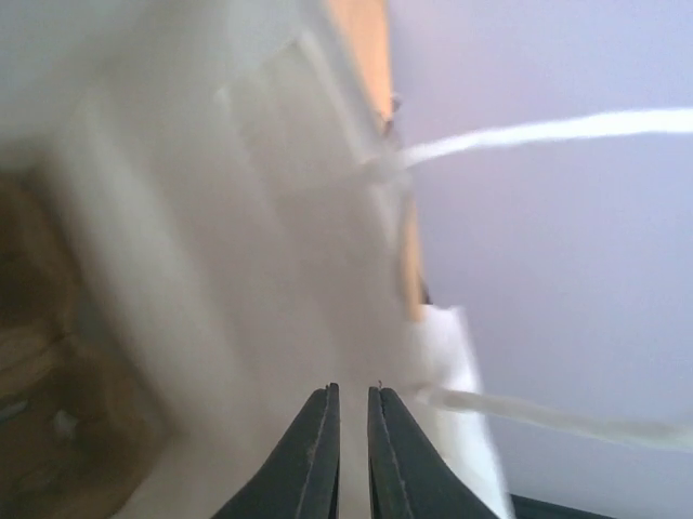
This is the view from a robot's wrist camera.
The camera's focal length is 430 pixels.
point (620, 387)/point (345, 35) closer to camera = point (345, 35)
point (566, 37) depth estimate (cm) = 45.1
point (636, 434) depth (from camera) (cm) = 57.4
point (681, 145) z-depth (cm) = 42.9
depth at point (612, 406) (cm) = 57.8
